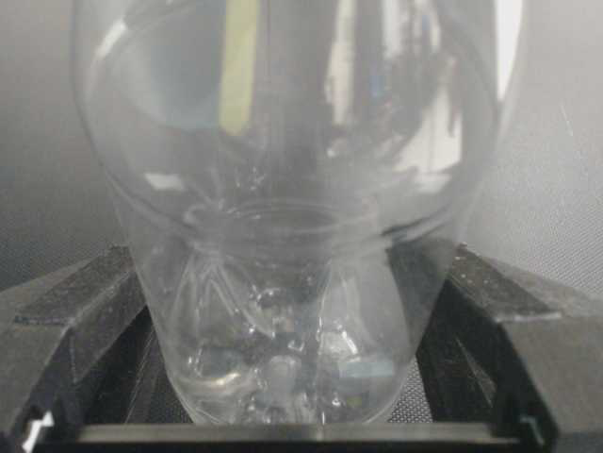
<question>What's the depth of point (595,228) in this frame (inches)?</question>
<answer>Approx. 6.3 inches</answer>
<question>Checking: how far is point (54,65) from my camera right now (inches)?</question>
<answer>Approx. 7.4 inches</answer>
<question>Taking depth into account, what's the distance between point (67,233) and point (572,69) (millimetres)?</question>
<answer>Approx. 161 millimetres</answer>
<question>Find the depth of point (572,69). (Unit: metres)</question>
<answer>Approx. 0.191 metres</answer>
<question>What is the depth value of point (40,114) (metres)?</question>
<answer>Approx. 0.176 metres</answer>
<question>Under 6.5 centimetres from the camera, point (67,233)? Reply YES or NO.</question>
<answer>NO</answer>
